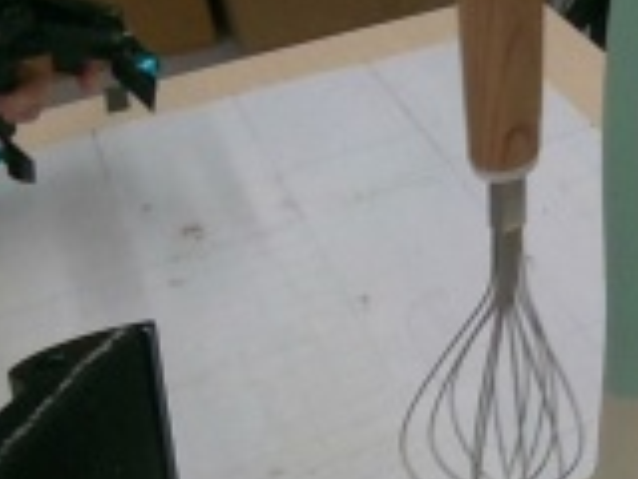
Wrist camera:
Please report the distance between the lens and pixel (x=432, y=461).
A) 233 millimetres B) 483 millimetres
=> B)
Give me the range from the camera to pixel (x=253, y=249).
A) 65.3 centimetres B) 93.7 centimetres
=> A)
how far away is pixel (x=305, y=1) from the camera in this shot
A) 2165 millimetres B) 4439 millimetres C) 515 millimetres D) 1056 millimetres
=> A)
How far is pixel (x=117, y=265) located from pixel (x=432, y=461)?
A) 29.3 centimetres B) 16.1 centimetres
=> A)
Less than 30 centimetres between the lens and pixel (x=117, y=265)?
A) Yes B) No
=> B)
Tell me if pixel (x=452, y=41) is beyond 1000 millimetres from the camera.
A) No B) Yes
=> A)
